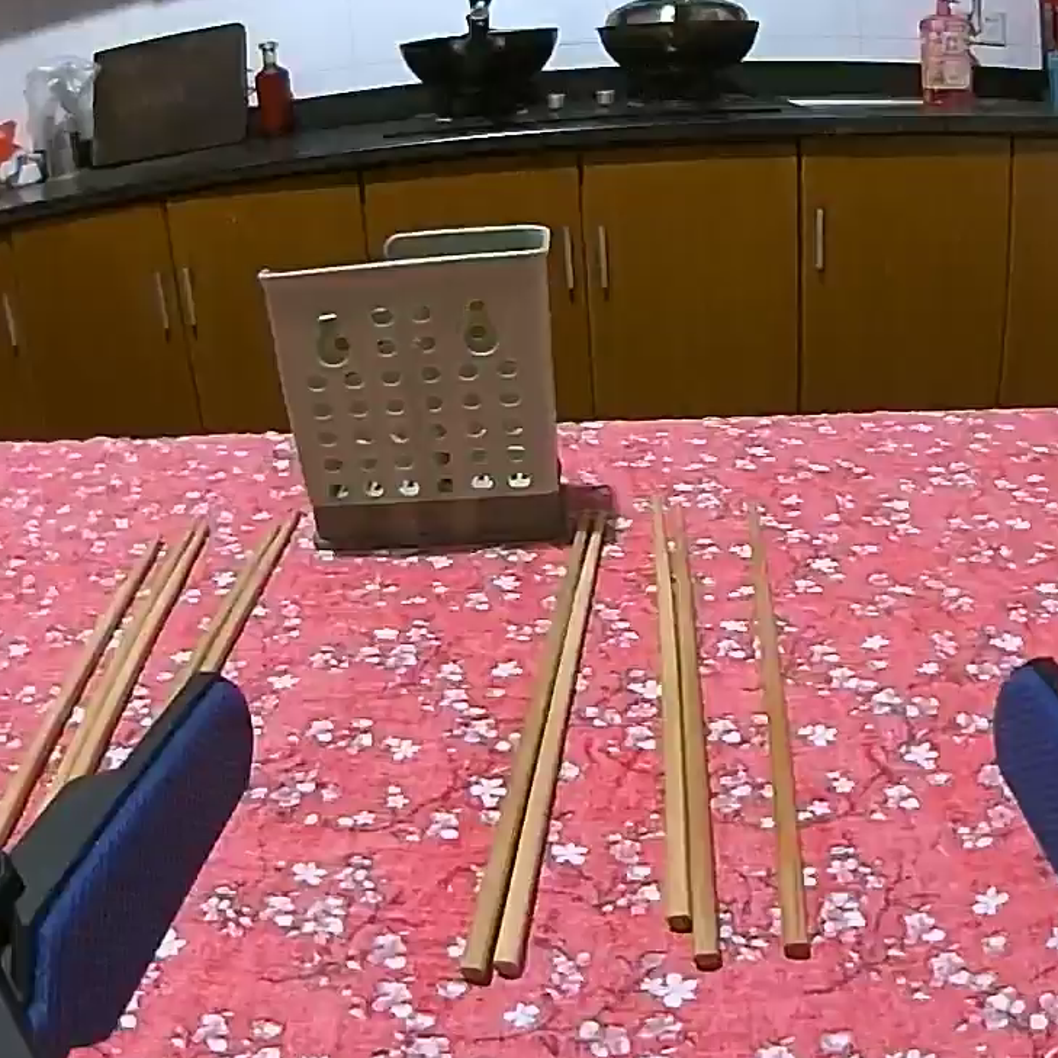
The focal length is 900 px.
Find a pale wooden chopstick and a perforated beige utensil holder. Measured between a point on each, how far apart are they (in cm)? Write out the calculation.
Pale wooden chopstick: pixel (115, 611), depth ≈ 36.9 cm
Perforated beige utensil holder: pixel (421, 356), depth ≈ 40.2 cm
Gap in the image plane ≈ 19.1 cm
Depth gap = 40.2 − 36.9 = 3.3 cm
Straight-line distance = √(gap in the image plane² + depth gap²) = √(19.1² + 3.3²) = 19.4 cm
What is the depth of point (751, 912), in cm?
22.7
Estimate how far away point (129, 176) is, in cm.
157.0
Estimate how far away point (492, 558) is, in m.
0.42
